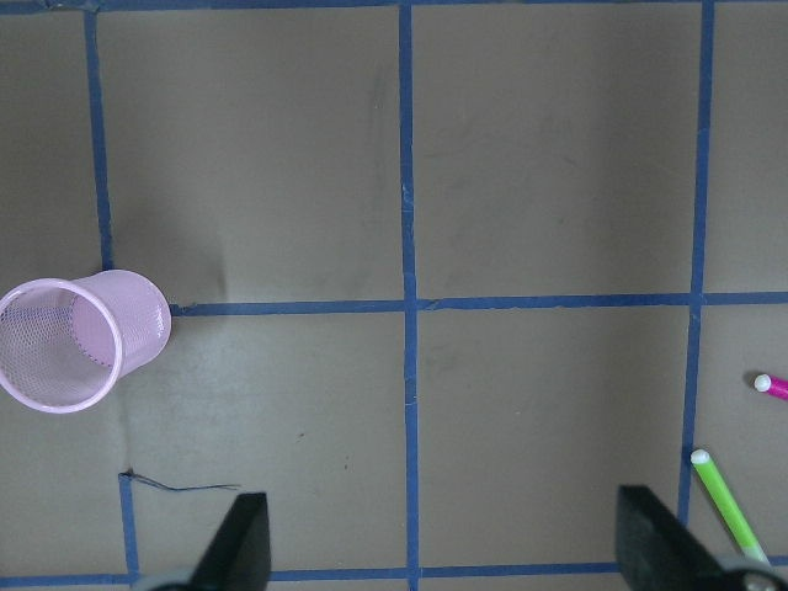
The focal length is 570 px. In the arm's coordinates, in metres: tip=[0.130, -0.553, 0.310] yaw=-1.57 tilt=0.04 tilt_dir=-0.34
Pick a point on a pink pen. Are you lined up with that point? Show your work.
Pink pen: at (770, 384)
Where the gripper would land: (407, 337)
Gap right in the picture ≈ 0.300 m
Gap up in the picture ≈ -0.047 m
Picture right, in the arm's axes = (cos(yaw), sin(yaw)) = (cos(-1.57), sin(-1.57)) = (0.001, -1.000)
Picture up, in the arm's axes = (-sin(yaw), cos(yaw)) = (1.000, 0.001)
Move = gap right × picture right + gap up × picture up = 0.300 × (0.001, -1.000) + (-0.047) × (1.000, 0.001) = (-0.047, -0.300) m
Goal = tip + move = (0.130, -0.553) + (-0.047, -0.300) = (0.083, -0.853) m
Distance to move = √((-0.047)² + (-0.300)²) = 0.304 m
Lined up (within 0.02 m)? 0.304 ≥ 0.02, so no
